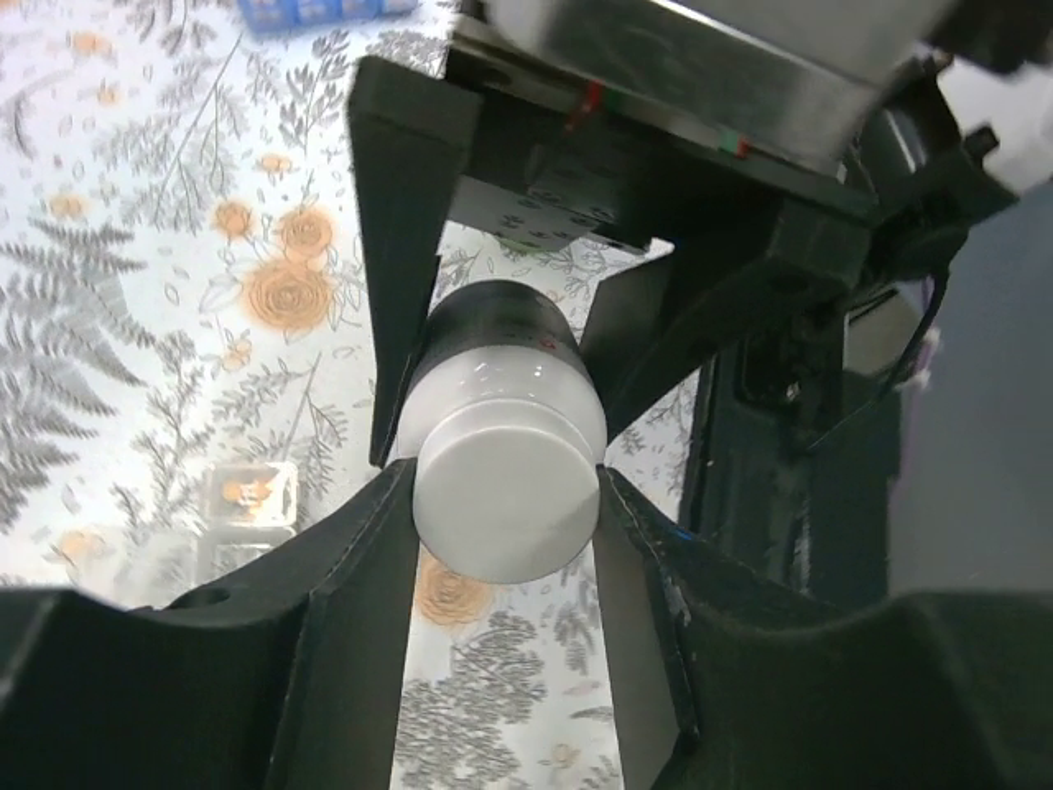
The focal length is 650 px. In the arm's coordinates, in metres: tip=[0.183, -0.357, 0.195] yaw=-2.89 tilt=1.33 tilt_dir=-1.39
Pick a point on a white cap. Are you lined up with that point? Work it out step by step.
White cap: at (505, 489)
Spot straight below the gripper: (507, 479)
Error right in the image ≈ -0.005 m
Error up in the image ≈ -0.008 m
Image right, in the arm's axes = (cos(yaw), sin(yaw)) = (cos(-2.89), sin(-2.89)) = (-0.969, -0.249)
Image up, in the arm's axes = (-sin(yaw), cos(yaw)) = (0.249, -0.969)
Move = error right × image right + error up × image up = -0.005 × (-0.969, -0.249) + (-0.008) × (0.249, -0.969) = (0.003, 0.009) m
Target = tip + move = (0.183, -0.357) + (0.003, 0.009) = (0.186, -0.348) m
Distance to move = √(0.003² + 0.009²) = 0.009 m
Lined up (within 0.02 m)? 0.009 < 0.02, so yes
